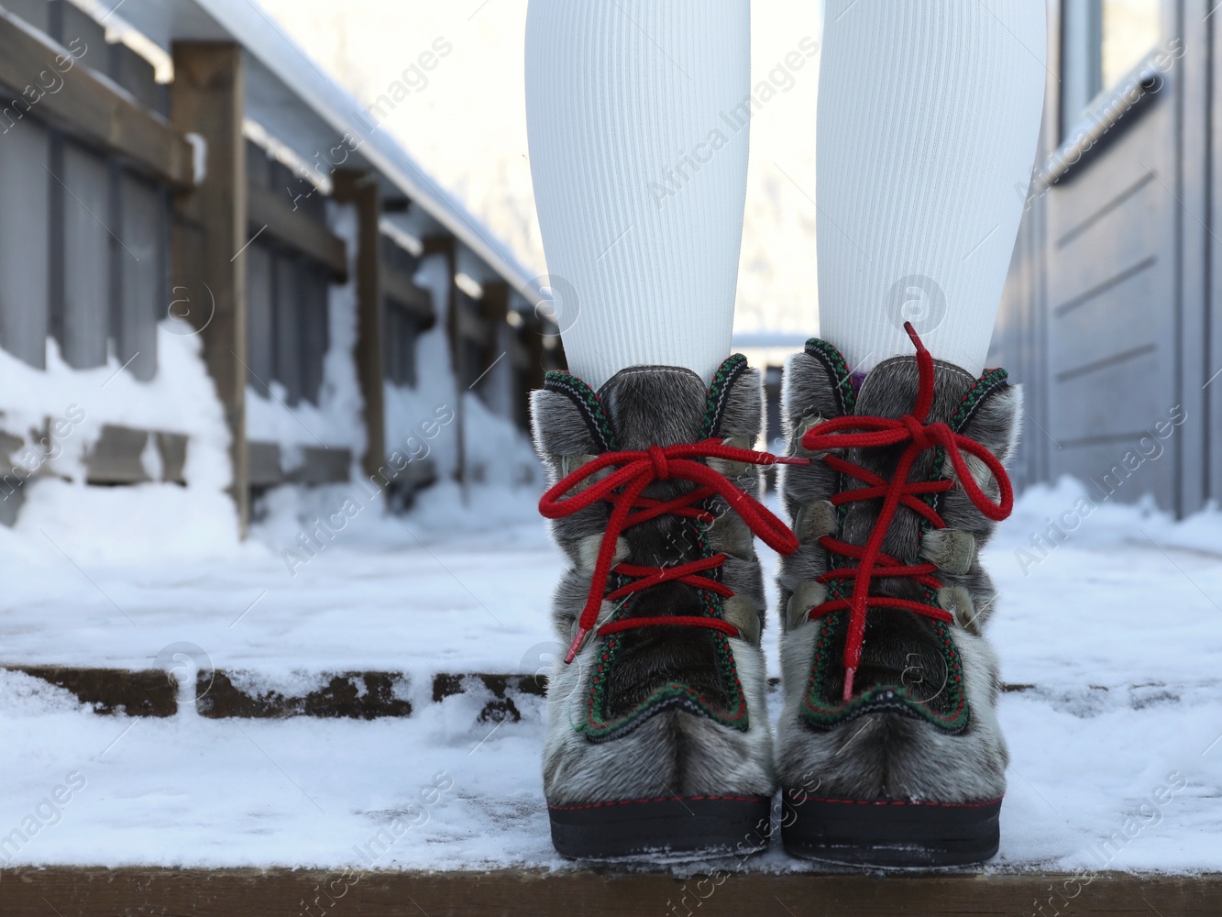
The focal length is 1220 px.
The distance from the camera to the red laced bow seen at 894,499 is five hundred ninety-four millimetres.
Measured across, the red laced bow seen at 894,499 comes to one hundred two millimetres.
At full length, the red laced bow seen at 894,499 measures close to one hundred seventy-eight millimetres.
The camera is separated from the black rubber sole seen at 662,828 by five hundred thirty-two millimetres.
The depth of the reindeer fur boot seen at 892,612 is five hundred ninety-two millimetres.
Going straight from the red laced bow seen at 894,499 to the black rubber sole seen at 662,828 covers one hundred ninety millimetres.
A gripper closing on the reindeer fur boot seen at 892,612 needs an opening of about one hundred millimetres.
